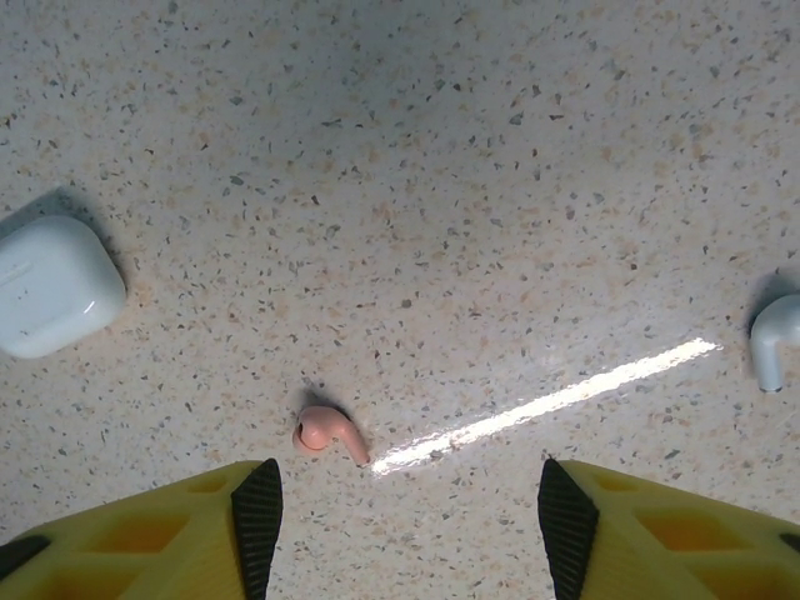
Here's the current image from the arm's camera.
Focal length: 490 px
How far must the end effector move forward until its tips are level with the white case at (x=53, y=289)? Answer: ~0.090 m
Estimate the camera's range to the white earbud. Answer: ~0.153 m
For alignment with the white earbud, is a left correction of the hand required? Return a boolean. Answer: false
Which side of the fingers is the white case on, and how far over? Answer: 0.127 m to the left
